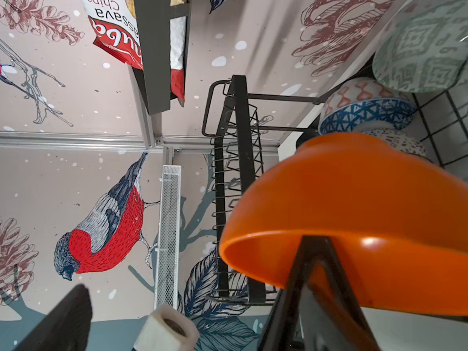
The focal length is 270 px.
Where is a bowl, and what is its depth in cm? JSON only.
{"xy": [362, 101], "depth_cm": 33.8}
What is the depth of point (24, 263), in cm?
74.3
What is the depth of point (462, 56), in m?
0.290
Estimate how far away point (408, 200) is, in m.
0.085
